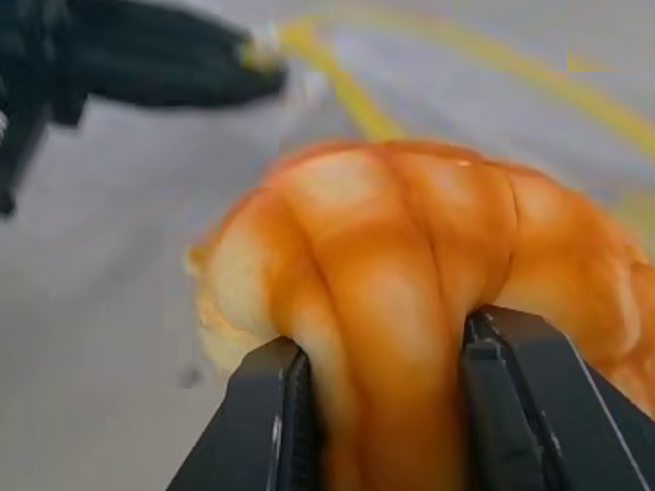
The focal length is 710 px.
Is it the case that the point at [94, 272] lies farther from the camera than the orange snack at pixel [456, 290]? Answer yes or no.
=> yes
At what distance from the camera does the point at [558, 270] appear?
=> about 9.7 centimeters
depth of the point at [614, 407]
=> about 6.7 centimeters
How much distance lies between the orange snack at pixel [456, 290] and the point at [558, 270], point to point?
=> about 2.0 centimeters
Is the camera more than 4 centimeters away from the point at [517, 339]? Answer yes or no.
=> yes
